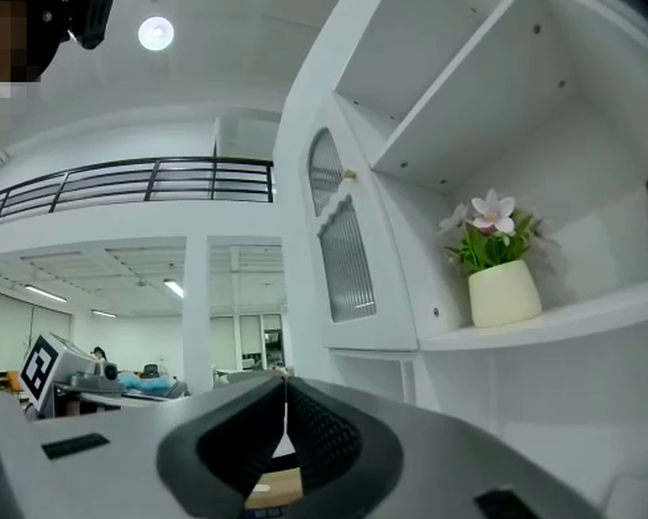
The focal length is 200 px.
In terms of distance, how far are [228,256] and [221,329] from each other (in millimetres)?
2685

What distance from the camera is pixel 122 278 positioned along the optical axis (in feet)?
7.828

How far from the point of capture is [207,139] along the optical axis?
2.672 m

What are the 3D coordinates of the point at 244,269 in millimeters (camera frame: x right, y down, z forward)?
(-1247, 144, 2991)

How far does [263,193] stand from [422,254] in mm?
2506

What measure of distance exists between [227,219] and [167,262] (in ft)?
4.897

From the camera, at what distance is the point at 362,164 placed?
1.208 feet

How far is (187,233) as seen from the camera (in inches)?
67.62

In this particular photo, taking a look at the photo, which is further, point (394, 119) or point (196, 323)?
point (196, 323)

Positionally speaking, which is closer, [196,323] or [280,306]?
[196,323]

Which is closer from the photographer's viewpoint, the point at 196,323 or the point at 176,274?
the point at 196,323

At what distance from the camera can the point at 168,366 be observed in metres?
3.703

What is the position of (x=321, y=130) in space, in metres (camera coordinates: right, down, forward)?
(0.002, -0.365, 0.527)

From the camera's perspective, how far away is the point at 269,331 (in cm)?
446.2

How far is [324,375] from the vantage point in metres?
1.071

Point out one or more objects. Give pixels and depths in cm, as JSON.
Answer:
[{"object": "door", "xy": [345, 244], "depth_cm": 44.3}]

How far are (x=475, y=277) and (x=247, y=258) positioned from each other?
9.002ft

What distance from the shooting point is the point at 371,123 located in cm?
46.0
